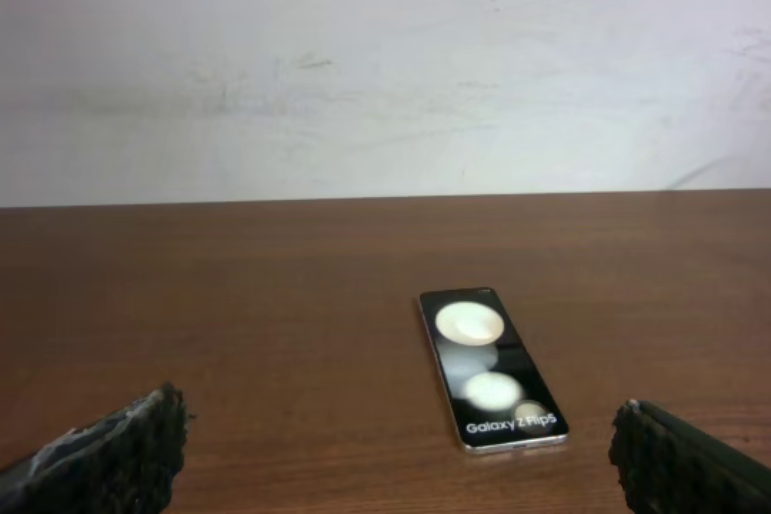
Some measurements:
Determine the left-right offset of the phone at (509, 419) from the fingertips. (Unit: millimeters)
66 mm right
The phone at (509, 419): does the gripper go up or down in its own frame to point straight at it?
down
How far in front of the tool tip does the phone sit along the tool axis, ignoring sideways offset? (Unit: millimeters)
155 mm
